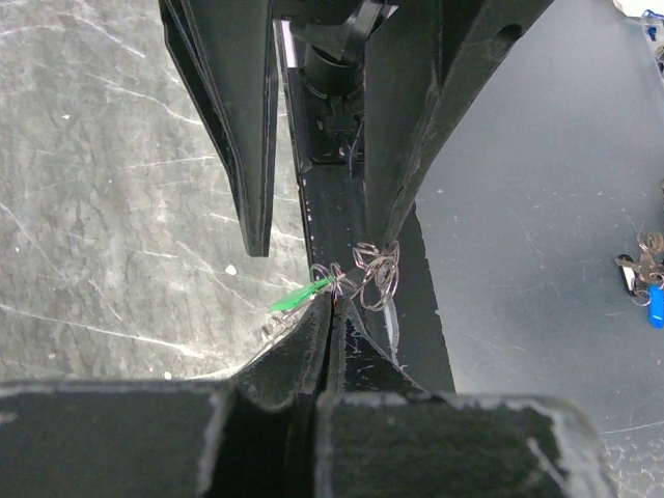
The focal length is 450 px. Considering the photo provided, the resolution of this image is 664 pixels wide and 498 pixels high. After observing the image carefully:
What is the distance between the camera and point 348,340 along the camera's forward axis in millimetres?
102

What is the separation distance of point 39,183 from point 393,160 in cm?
40.1

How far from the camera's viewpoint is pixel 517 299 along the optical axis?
45.4 centimetres

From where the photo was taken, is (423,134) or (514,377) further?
(514,377)

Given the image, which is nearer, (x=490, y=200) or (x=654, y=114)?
(x=490, y=200)

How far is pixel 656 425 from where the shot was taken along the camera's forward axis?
44.0 cm

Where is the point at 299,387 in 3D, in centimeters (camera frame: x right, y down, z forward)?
(-0.5, 2.4, 7.7)

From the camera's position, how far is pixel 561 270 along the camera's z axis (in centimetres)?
47.2

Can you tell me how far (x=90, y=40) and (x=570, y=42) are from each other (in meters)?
0.57

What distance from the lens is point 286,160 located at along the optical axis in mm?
462

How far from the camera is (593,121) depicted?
53.7cm

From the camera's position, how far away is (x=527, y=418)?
0.104 ft

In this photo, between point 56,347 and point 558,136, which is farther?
point 558,136

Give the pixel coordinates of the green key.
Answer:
(298, 297)

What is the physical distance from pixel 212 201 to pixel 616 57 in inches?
21.87

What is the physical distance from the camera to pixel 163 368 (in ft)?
1.28

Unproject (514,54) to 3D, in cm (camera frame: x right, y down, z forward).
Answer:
(22.7, -24.2, 54.6)

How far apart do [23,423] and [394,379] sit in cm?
6.0
